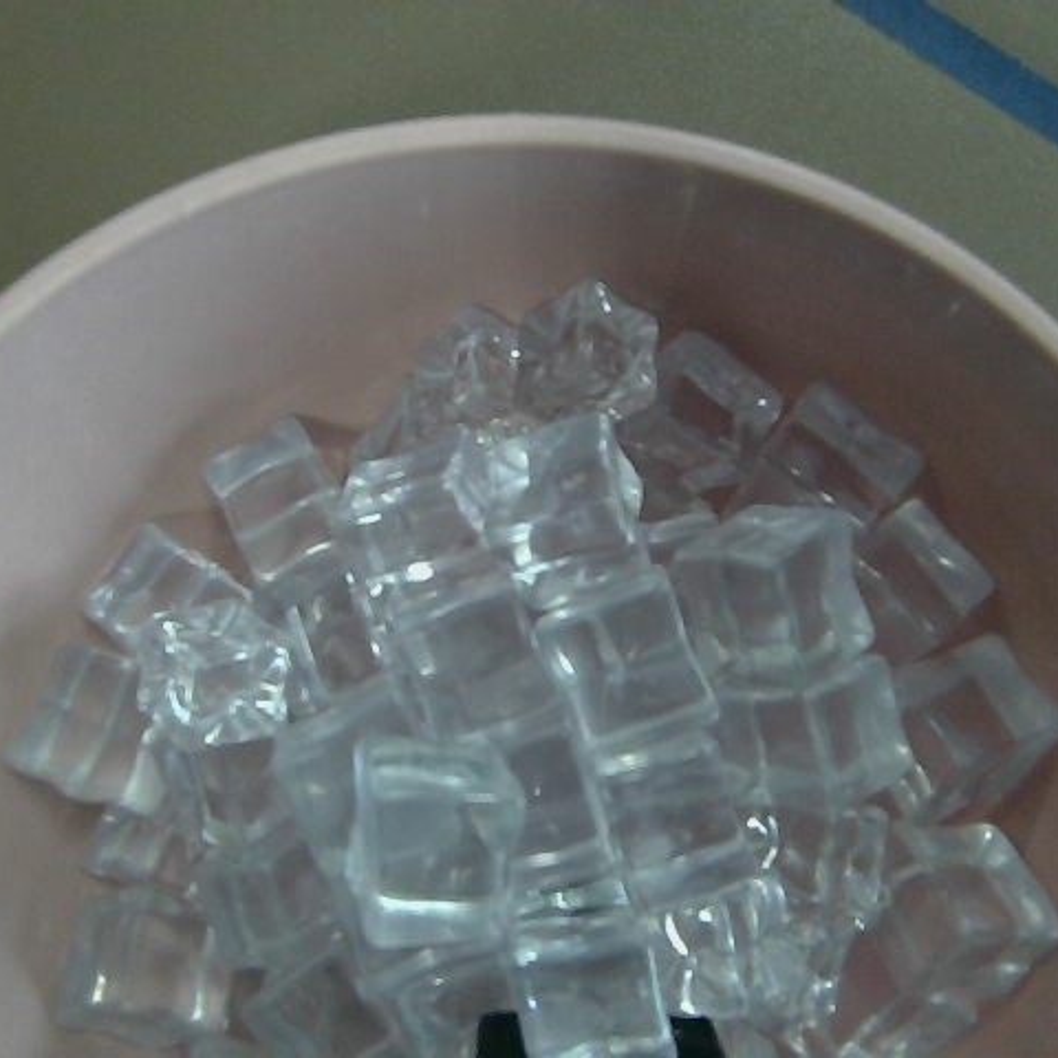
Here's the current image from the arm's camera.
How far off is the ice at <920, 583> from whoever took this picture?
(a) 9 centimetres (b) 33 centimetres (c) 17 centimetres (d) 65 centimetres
c
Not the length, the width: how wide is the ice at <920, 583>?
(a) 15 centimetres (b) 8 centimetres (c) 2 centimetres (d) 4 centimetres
c
